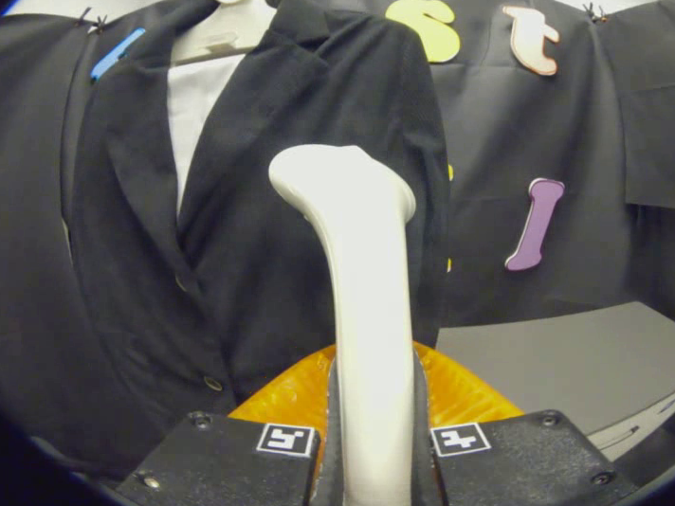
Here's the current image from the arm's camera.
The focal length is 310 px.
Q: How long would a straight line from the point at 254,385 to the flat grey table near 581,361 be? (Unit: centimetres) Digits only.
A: 42.9
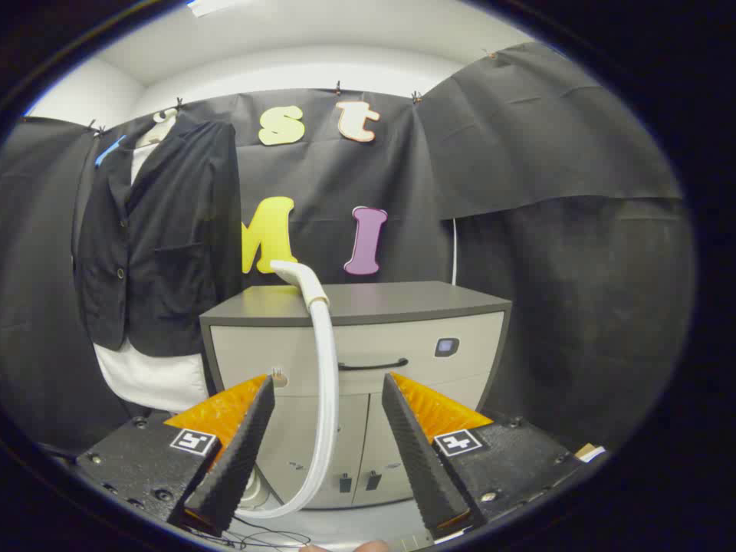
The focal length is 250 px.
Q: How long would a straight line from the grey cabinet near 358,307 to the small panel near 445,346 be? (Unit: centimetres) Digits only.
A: 16.8
